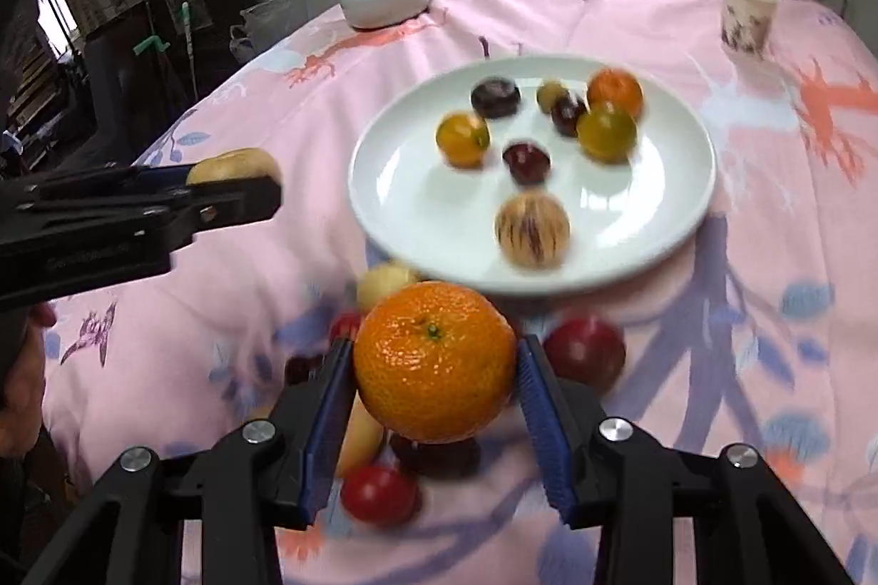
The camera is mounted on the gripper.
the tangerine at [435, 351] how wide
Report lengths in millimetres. 43
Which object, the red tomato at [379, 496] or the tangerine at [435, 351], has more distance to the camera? red tomato
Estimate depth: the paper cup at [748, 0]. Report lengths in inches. 12.6
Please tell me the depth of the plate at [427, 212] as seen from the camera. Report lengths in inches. 11.8
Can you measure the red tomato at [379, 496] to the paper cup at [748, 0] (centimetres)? 51.8
